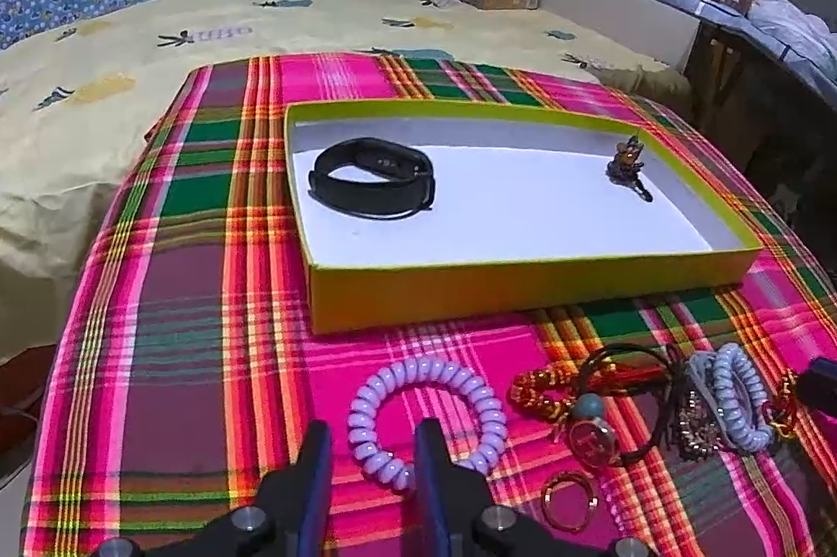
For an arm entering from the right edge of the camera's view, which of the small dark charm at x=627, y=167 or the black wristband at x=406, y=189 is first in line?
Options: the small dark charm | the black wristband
the small dark charm
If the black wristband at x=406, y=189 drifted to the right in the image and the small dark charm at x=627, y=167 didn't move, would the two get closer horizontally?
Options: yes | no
yes
